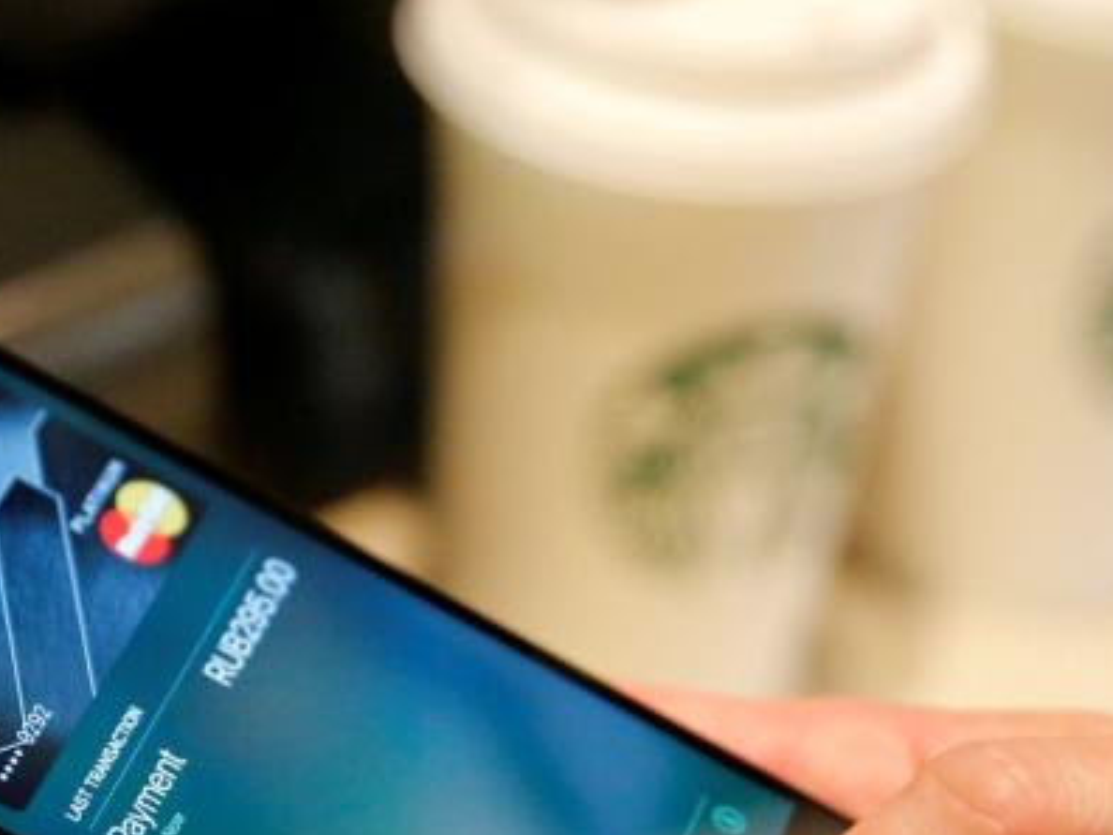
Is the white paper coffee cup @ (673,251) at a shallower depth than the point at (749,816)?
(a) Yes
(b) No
b
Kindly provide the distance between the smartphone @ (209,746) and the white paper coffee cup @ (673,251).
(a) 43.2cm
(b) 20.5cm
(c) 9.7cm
b
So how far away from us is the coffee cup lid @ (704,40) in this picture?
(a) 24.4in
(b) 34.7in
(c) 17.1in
a
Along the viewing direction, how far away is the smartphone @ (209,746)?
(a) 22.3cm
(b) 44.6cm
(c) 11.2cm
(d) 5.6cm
b
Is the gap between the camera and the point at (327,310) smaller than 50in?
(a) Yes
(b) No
a
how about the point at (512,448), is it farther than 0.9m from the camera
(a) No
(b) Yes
a
